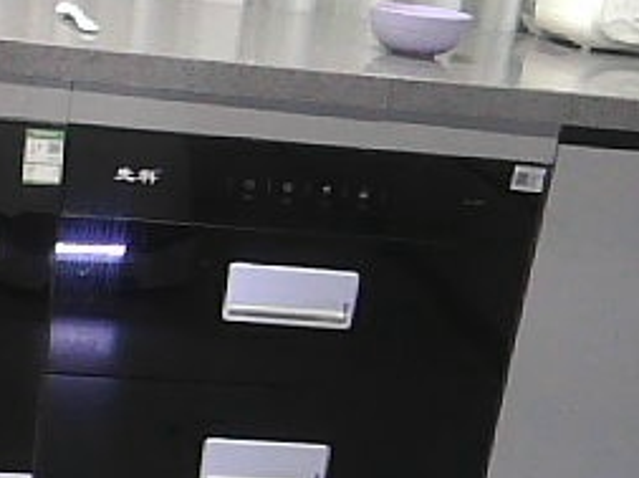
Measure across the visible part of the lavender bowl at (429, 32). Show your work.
Actual span: about 11.6 cm
Edge pixels: (373, 26), (466, 37)
Apparent span = sqrt((466 - 373)^2 + (37 - 26)^2) = 94 px
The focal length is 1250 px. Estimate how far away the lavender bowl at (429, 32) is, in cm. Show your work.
Depth = focal length * actual span / apparent span = 1250 * 11.6 / 94 = 154.3 cm
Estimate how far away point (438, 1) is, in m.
2.05
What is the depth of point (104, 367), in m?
1.52
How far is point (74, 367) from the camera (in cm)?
151.1
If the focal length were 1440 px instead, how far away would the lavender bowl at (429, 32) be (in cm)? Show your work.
Depth = focal length * actual span / apparent span = 1440 * 11.6 / 94 = 177.7 cm
